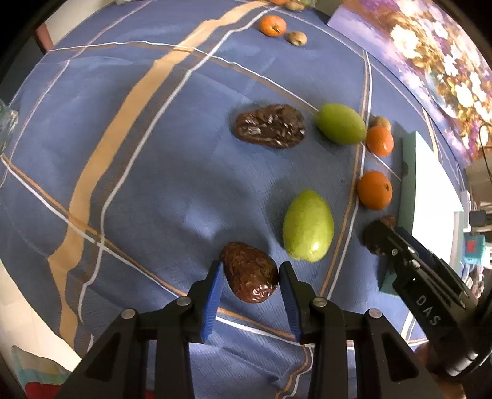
How wide should I open the fingers to get around the dark wrinkled fruit at 251,273 (mm)? No need to be exact.
Answer: ~31 millimetres
